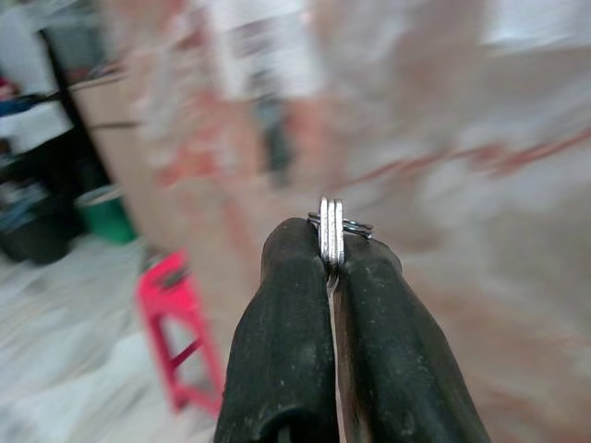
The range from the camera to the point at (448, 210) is 303 mm.
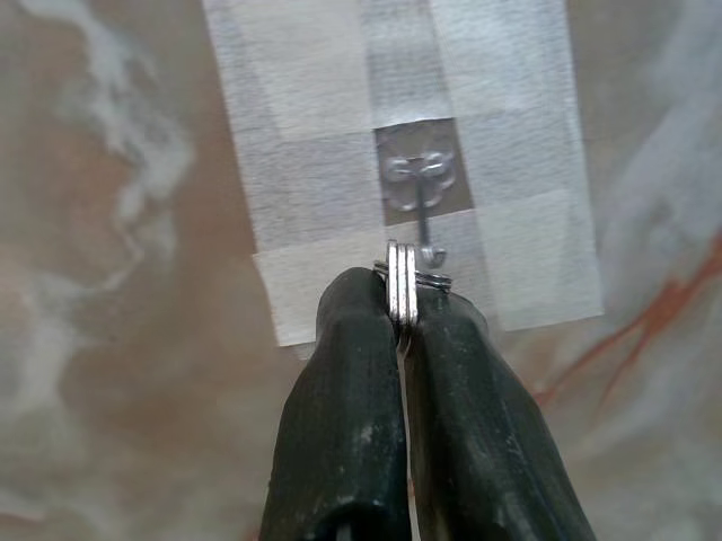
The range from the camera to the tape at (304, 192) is 120 mm.
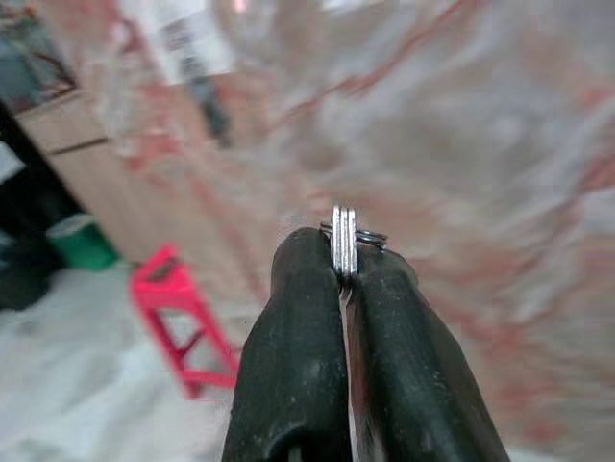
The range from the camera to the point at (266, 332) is 62 mm.
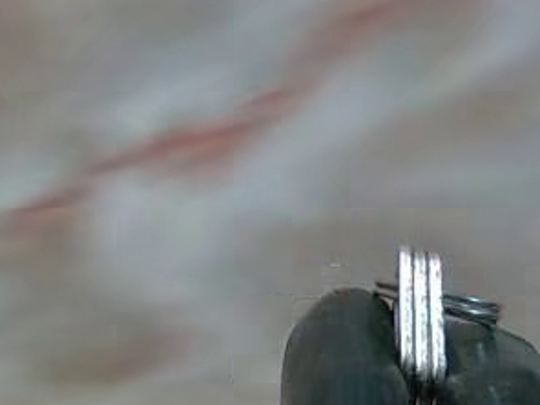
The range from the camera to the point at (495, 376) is 70 mm.
